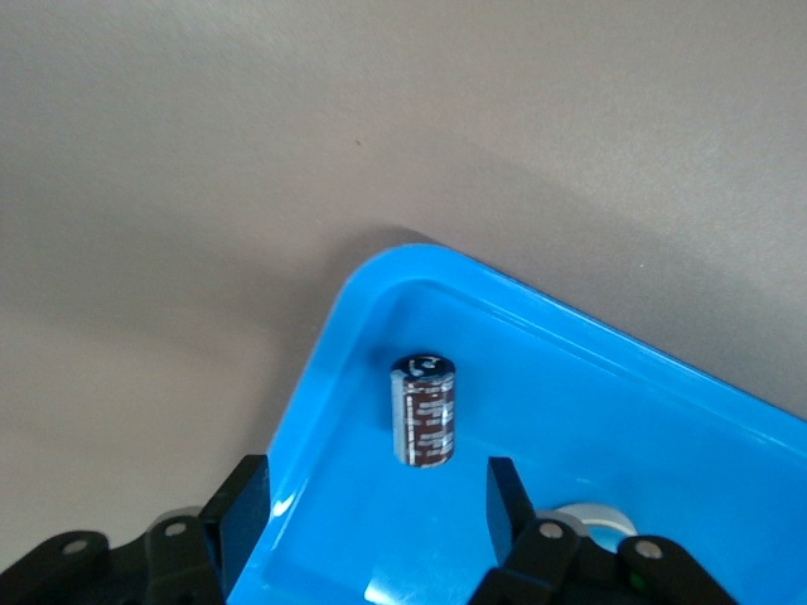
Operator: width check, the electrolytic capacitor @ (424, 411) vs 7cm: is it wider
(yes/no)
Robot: no
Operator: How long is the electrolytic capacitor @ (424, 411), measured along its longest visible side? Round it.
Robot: 5cm
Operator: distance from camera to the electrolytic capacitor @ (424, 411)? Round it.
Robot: 22cm
